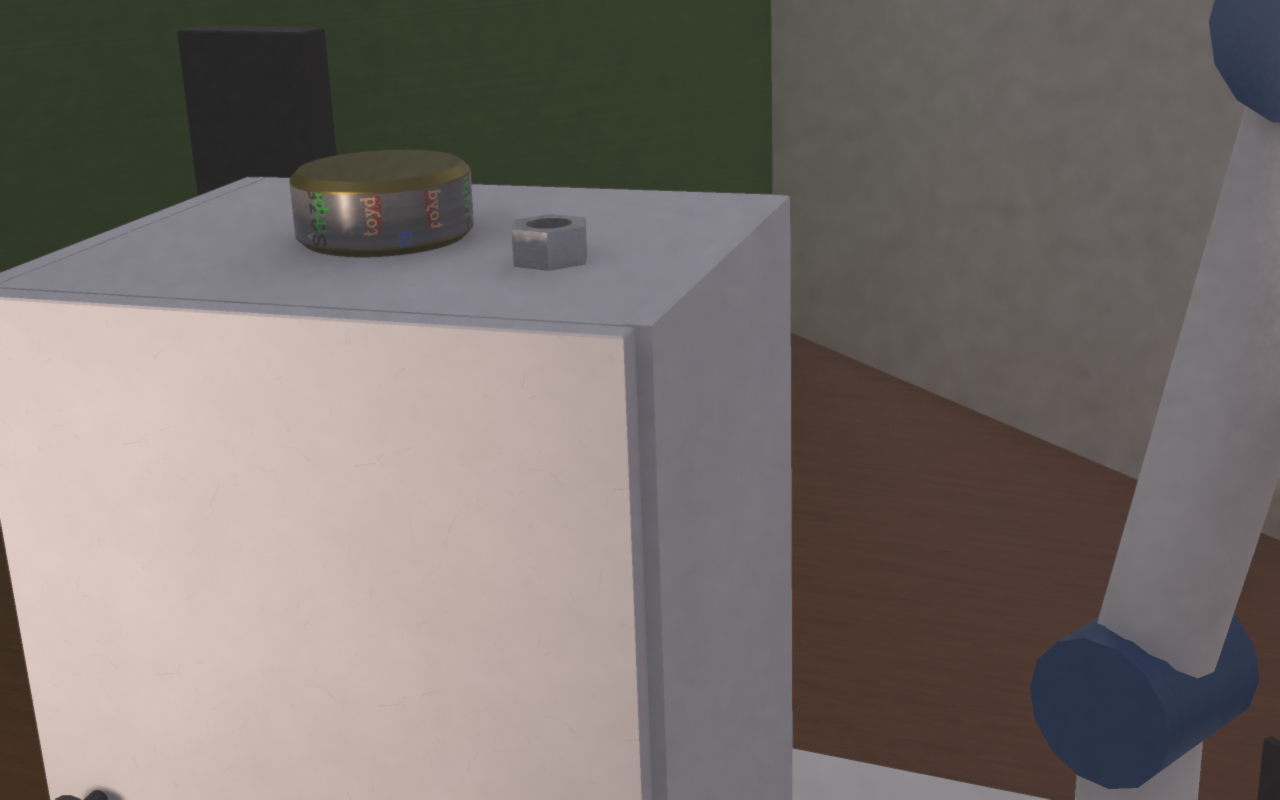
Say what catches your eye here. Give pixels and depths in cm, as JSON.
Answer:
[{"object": "nut", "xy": [549, 242], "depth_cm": 71.1}]

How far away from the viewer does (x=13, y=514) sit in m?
0.742

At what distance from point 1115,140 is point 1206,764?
158.5 centimetres

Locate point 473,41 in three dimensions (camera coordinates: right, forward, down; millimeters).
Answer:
(-452, 4441, -974)

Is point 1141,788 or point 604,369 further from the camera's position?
point 1141,788

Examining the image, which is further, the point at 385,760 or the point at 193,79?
the point at 193,79

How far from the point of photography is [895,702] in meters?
2.954

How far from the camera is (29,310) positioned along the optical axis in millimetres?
702

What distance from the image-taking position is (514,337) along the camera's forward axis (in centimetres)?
63.3

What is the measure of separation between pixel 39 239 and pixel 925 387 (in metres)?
2.365

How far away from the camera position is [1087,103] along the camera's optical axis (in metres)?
3.804

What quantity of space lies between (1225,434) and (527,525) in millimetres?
418

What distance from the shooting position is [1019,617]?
3249mm

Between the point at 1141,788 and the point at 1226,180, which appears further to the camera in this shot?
the point at 1141,788

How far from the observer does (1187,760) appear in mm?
976

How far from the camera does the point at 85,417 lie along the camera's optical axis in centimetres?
71.1

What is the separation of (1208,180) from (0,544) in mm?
2828

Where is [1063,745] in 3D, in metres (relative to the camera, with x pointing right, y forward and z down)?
(0.255, 0.985, 0.208)
